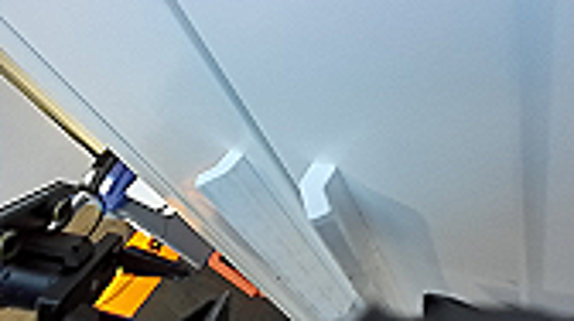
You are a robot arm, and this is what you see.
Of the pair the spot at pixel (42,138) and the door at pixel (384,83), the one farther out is the spot at pixel (42,138).
